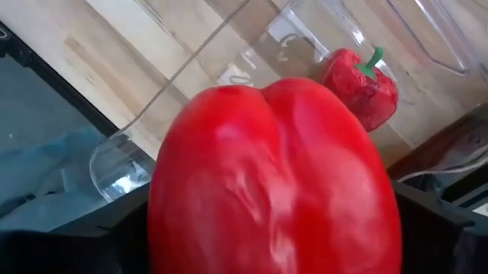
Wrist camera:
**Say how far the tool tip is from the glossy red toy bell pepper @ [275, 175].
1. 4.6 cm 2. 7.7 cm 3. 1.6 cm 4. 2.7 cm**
1. 4.6 cm

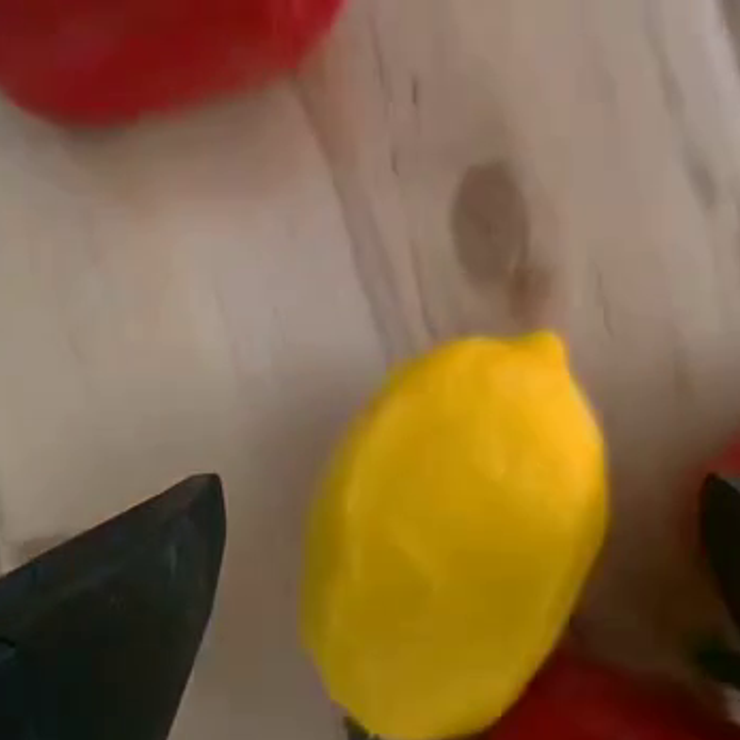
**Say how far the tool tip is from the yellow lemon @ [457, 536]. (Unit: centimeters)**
0.7 cm

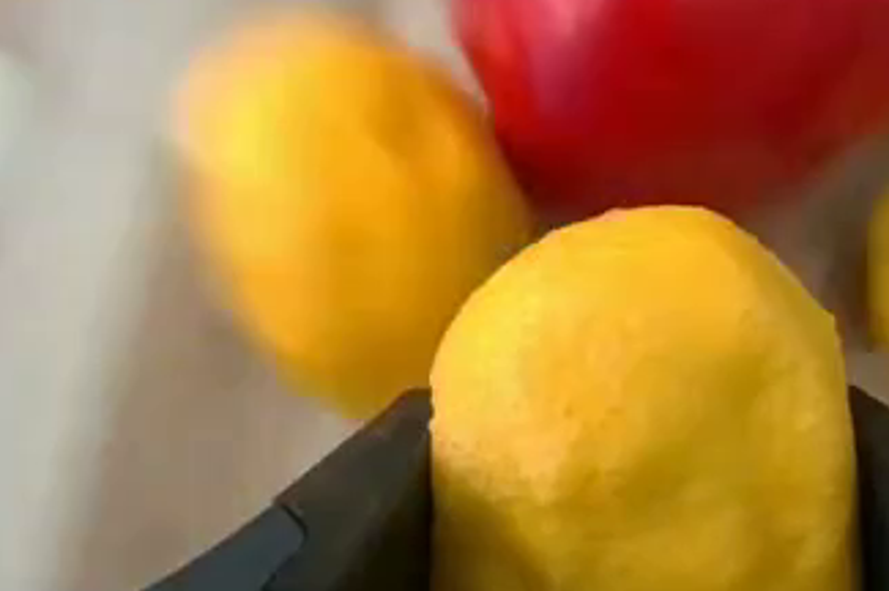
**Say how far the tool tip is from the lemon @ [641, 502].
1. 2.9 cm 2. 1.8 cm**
1. 2.9 cm

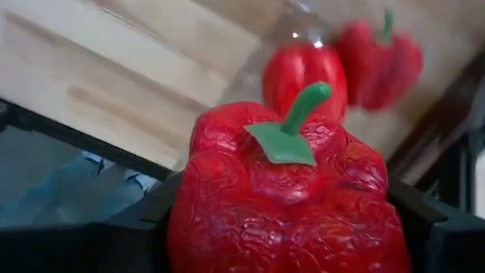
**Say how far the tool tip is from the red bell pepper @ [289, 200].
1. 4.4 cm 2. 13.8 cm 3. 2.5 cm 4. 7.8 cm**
1. 4.4 cm

